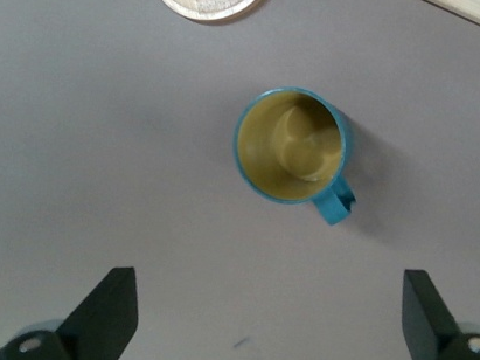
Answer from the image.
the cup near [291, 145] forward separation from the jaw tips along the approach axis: 25.8 cm
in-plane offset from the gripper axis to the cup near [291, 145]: 0.4 cm to the right and 2.0 cm up
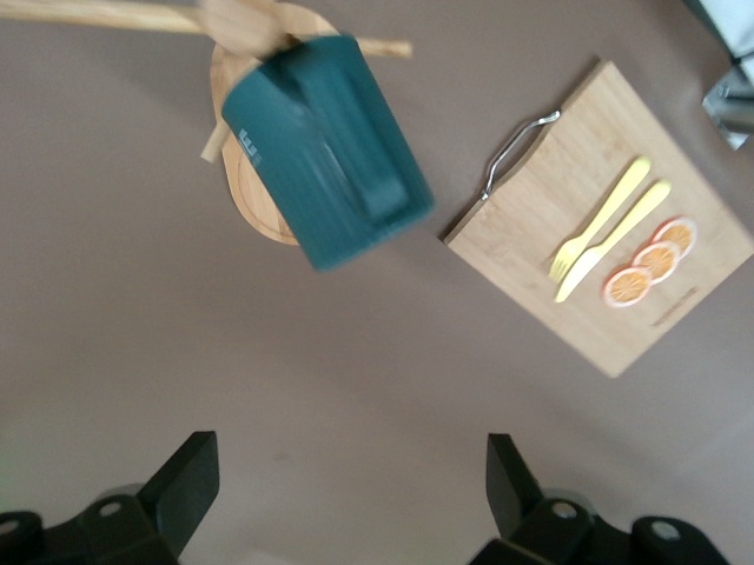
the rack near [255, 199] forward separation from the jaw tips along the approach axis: 29.9 cm
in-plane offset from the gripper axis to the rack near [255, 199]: 11.5 cm to the left and 12.4 cm up
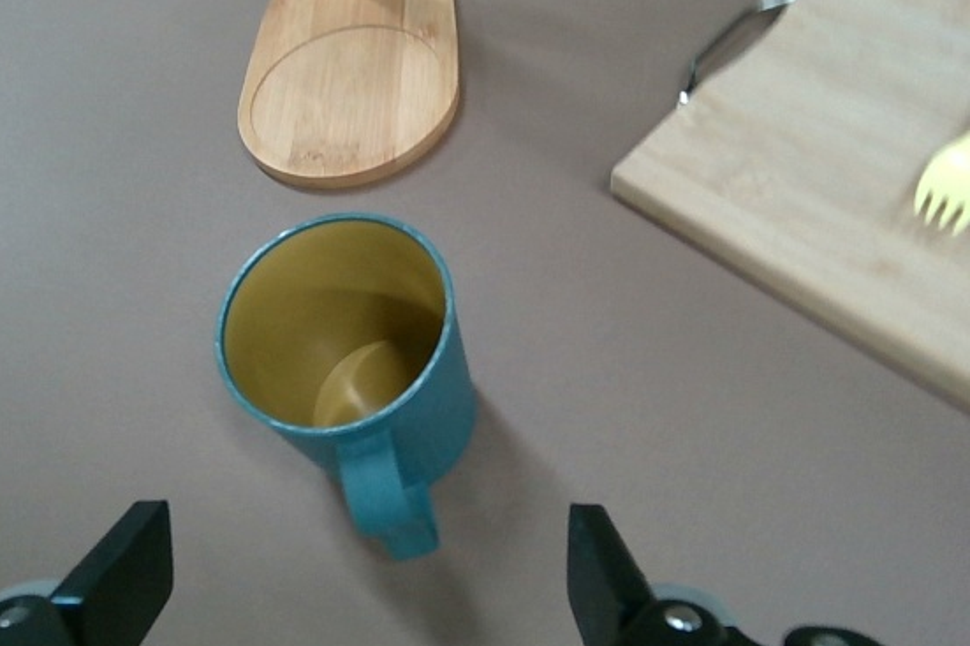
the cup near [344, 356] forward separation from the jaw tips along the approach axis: 16.0 cm
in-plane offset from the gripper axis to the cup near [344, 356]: 2.2 cm to the left and 1.5 cm up
